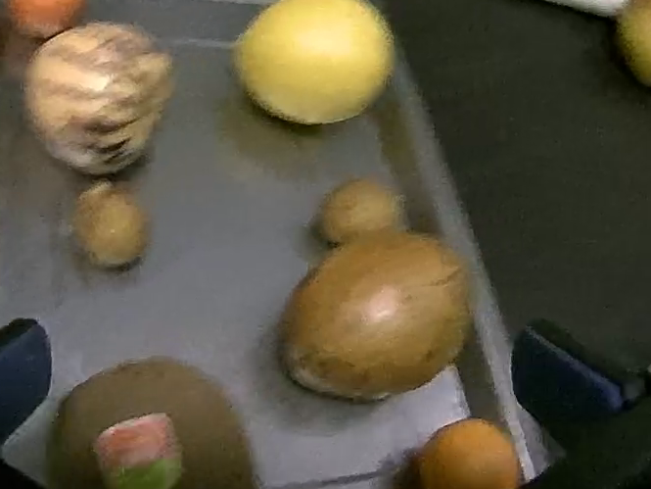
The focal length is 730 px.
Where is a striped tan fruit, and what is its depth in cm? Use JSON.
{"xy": [98, 87], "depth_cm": 24.5}
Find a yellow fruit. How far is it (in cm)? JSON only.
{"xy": [315, 57], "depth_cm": 29.0}
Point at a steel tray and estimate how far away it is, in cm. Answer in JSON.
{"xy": [228, 184], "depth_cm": 29.8}
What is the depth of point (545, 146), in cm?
37.5
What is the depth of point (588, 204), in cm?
35.8
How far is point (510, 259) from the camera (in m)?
0.318
